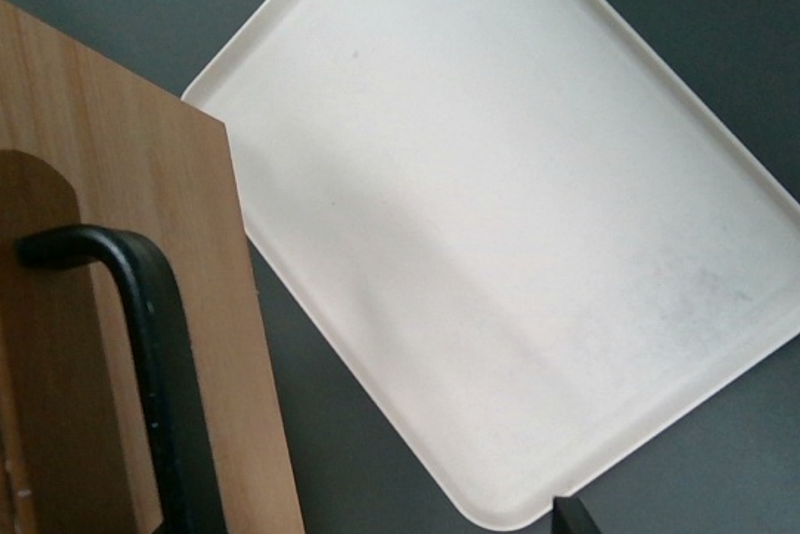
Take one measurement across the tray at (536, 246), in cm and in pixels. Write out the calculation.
Actual span ≈ 27.3 cm
Opposite edges: (317, 326), (662, 62)
Span in the image = √((662 − 317)² + (326 − 62)²) = 434 px
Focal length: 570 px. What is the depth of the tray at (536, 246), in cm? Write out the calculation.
Depth = focal length × actual span ÷ span in the image = 570 × 27.3 ÷ 434 = 35.9 cm
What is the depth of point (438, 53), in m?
0.370
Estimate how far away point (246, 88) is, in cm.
40.7
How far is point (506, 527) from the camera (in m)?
0.372
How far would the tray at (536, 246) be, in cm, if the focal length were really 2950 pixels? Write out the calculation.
Depth = focal length × actual span ÷ span in the image = 2950 × 27.3 ÷ 434 = 185.6 cm
